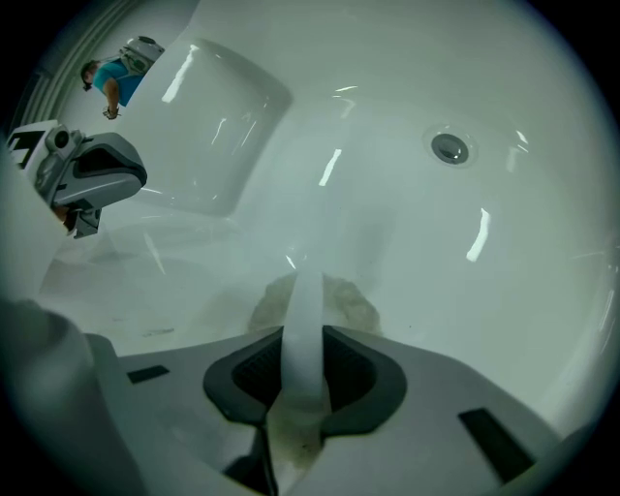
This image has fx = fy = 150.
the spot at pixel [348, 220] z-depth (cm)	22.6
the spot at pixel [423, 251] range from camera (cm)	16.9
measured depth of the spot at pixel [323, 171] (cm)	25.5
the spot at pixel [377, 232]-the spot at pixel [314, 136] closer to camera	spot at pixel [377, 232]
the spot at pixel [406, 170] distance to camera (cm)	18.4
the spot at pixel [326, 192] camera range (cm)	24.8
